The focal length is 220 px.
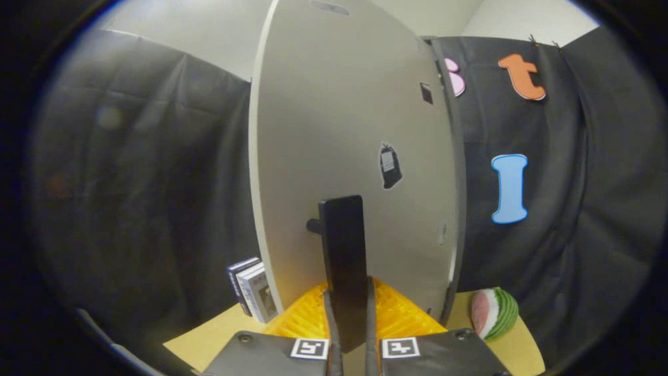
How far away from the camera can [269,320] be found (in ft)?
2.166

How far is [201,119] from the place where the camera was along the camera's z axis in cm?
76.1

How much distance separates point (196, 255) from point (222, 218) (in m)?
0.224

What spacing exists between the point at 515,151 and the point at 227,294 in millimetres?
1355

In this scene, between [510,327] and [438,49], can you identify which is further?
[510,327]

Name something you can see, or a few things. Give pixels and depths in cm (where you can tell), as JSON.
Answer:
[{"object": "pale grey cabinet door", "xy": [338, 117]}, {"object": "watermelon slice", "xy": [492, 311], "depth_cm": 40.3}, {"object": "orange ridged mat", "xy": [402, 314]}, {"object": "tan table", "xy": [211, 337]}, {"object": "black handle", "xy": [344, 264]}]

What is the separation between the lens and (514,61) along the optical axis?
465mm

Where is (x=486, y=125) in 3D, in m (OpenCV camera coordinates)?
(0.526, -0.258, 0.605)

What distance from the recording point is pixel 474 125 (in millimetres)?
629

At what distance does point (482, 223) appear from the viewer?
65.6 cm

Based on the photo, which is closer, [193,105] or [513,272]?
[513,272]

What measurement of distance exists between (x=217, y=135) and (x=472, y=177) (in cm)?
104.8

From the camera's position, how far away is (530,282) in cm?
53.9

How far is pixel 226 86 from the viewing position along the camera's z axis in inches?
33.52

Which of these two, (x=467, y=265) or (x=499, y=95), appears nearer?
(x=499, y=95)

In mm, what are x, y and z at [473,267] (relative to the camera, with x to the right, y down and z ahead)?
(544, 364, 684)

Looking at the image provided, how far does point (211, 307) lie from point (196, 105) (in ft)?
3.245

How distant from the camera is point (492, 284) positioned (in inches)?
25.13
